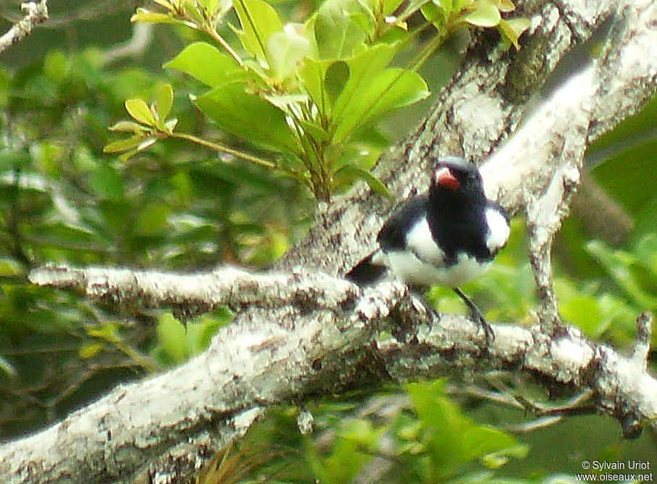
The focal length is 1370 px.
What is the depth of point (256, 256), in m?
0.828
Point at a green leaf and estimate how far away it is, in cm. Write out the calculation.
Pixel: (248, 117)
Edges: (203, 94), (296, 143)
Size in the image = √((296 - 203)² + (143 - 94)²) = 105 px
Physical size ≈ 4.6 cm
Depth = focal length × physical size / size in the image = 1370 × 4.6 / 105 = 60.0 cm
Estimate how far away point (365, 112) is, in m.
0.599
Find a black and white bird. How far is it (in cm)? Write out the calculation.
Pixel: (440, 235)
Edges: (361, 284), (485, 195)
Size in the image = √((485 - 361)² + (284 - 195)²) = 153 px
Physical size ≈ 7.2 cm
Depth = focal length × physical size / size in the image = 1370 × 7.2 / 153 = 64.5 cm
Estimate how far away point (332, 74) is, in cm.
56.9
